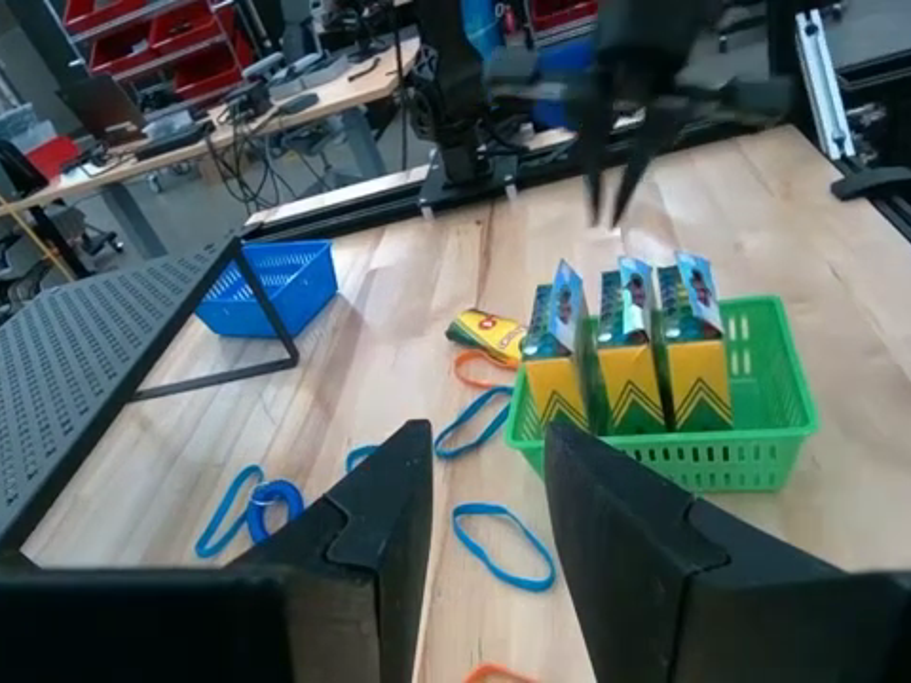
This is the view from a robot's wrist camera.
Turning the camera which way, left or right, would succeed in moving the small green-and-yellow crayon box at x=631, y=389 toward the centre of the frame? right
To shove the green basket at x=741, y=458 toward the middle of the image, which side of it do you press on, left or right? right
